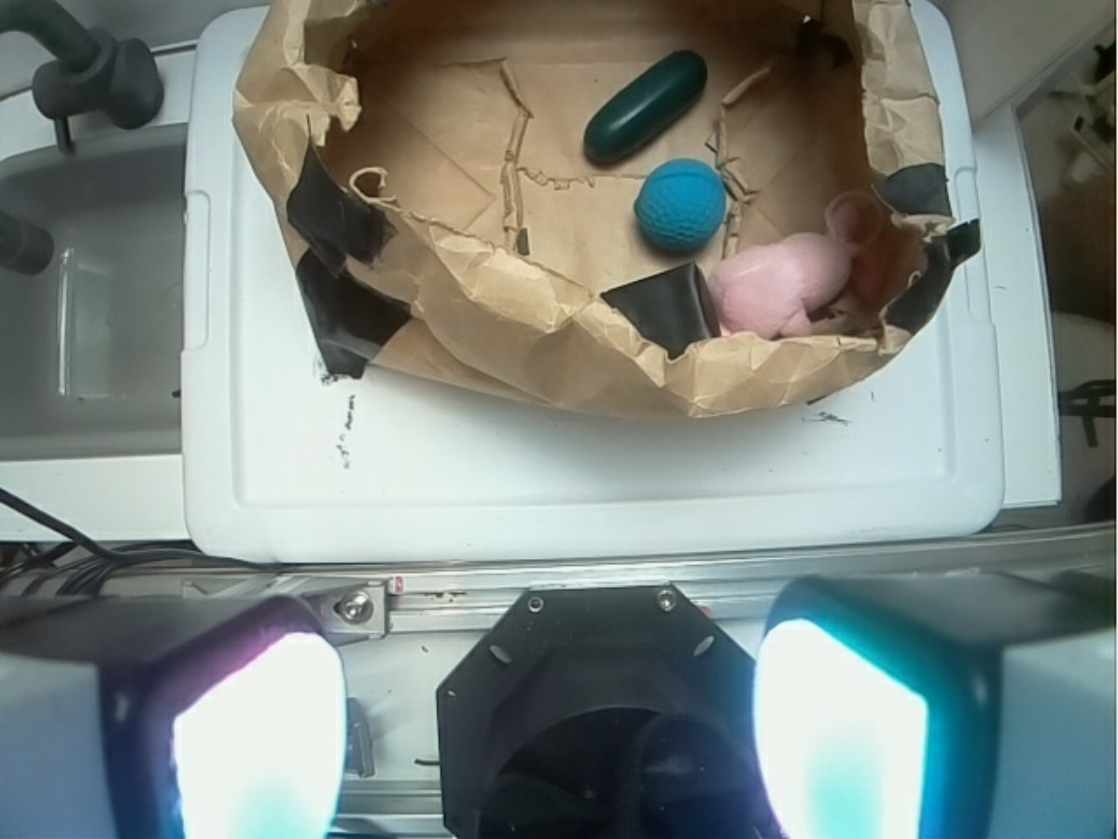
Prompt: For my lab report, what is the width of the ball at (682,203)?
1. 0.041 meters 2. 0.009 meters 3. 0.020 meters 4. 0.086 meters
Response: 1.

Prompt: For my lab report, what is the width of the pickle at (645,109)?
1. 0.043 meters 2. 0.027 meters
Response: 2.

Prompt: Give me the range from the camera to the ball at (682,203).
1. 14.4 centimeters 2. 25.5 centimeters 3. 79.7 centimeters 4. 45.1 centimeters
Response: 2.

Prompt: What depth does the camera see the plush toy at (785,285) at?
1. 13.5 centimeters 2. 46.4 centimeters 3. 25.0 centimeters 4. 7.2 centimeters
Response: 3.

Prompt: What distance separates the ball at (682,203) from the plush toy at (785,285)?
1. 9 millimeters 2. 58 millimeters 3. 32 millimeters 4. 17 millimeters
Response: 2.

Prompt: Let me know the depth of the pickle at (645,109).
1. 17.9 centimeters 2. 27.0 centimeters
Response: 2.

